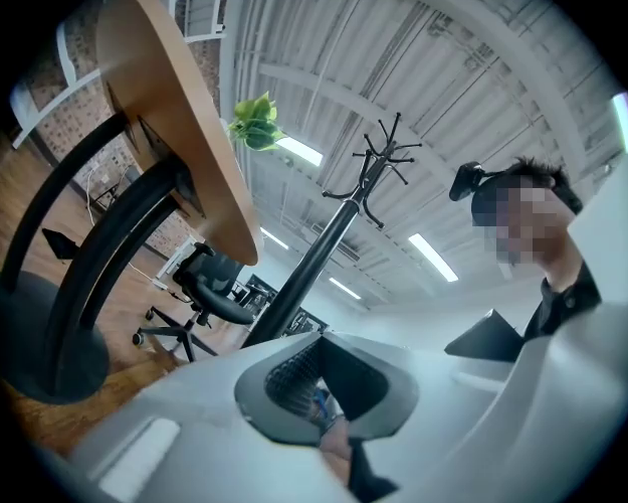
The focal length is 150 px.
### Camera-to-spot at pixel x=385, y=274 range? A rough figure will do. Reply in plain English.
I'd estimate 4.0 m.

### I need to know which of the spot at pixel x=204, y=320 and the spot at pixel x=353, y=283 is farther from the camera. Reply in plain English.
The spot at pixel x=353, y=283 is the farther one.

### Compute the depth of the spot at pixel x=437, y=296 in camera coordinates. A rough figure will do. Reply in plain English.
About 2.9 m from the camera.

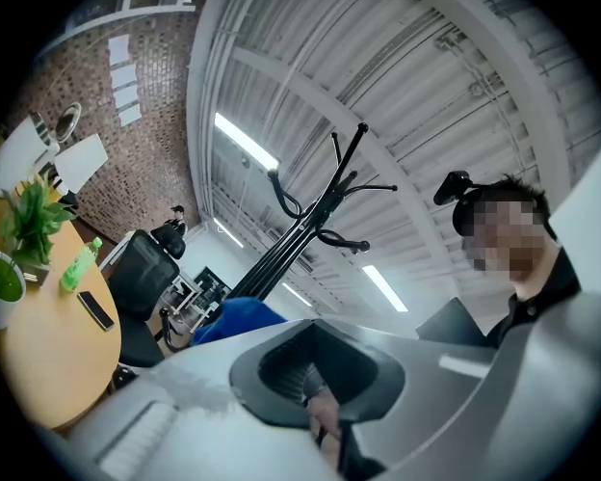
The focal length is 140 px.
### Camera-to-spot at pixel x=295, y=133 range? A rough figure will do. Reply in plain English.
I'd estimate 1.8 m.

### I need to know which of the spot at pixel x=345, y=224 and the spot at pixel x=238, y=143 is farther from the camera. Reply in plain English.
The spot at pixel x=345, y=224 is the farther one.

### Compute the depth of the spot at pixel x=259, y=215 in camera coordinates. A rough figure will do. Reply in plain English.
About 3.6 m from the camera.

